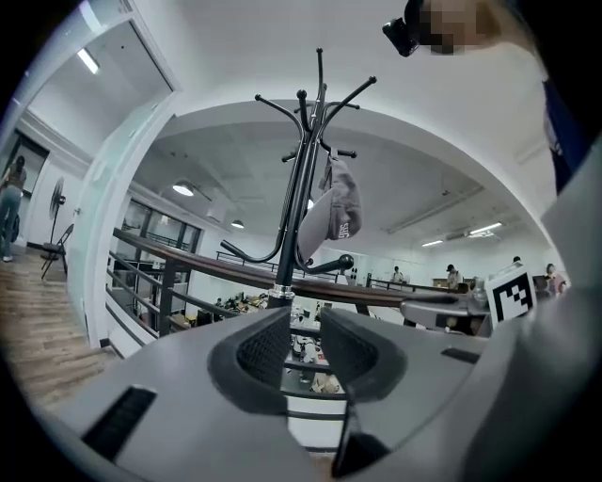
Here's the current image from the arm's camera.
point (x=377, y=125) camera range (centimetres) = 85.6
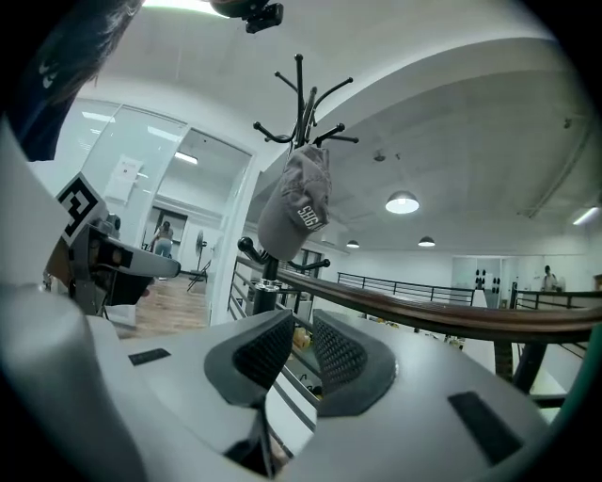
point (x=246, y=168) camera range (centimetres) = 168.5
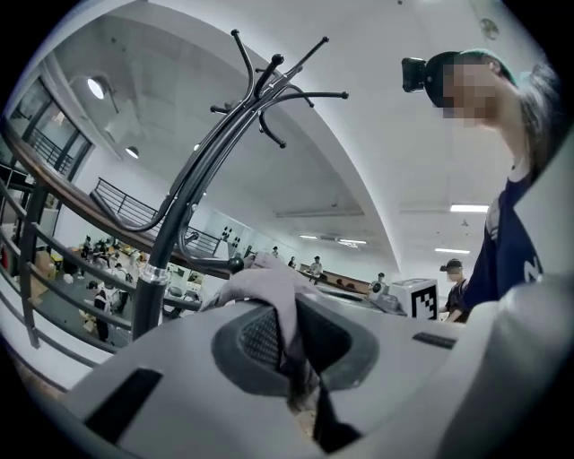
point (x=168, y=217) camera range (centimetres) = 15.8
